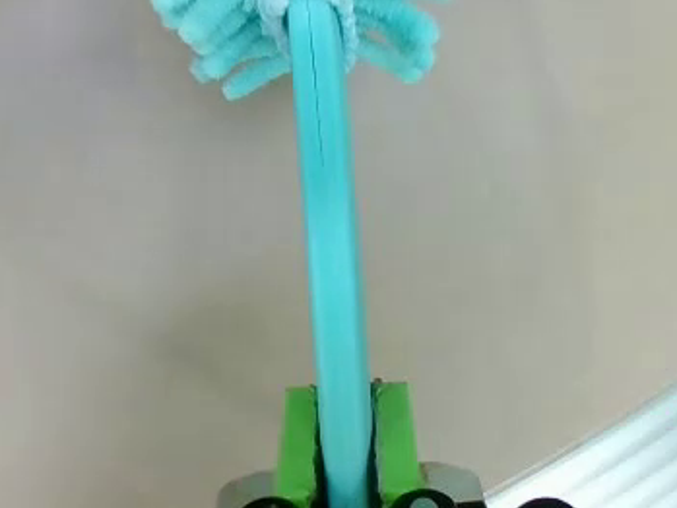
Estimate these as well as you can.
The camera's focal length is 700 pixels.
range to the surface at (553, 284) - 34.0 cm
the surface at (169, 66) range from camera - 29.5 cm
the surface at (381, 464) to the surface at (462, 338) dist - 22.3 cm
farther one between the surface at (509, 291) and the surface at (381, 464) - The surface at (509, 291)
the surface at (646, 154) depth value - 33.7 cm
